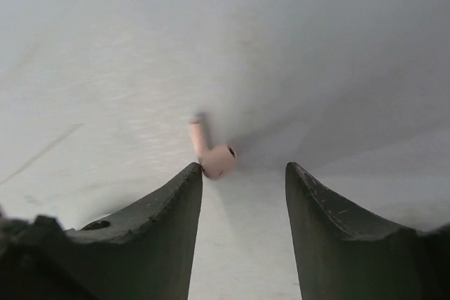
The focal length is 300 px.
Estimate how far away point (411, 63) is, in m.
0.127
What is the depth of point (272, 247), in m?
0.170
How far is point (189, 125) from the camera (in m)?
0.146
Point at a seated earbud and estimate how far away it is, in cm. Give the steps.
Position in the image: (217, 159)
Edge pixels: (190, 133), (229, 172)
Size in pixels = sqrt((229 - 190)**2 + (172 - 133)**2) = 55 px
Actual size ~ 2.8 cm
Depth = focal length * actual size / size in pixels = 300 * 2.8 / 55 = 15.3 cm
